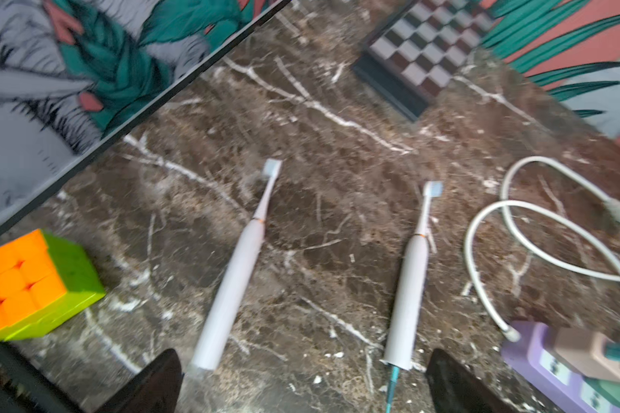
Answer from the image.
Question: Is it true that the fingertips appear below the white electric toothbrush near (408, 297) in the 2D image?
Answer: Yes.

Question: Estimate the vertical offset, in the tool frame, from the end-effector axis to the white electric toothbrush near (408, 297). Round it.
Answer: Move 10 centimetres down.

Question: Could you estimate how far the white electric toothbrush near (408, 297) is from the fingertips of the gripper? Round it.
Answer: My estimate: 21 centimetres.

